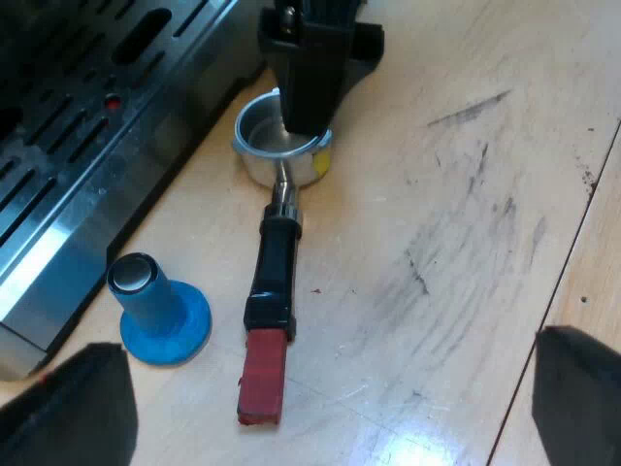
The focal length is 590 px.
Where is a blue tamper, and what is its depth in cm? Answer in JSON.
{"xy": [167, 316], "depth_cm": 31.1}
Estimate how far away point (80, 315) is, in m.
0.349
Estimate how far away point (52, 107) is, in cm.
36.0
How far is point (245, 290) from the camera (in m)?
0.356
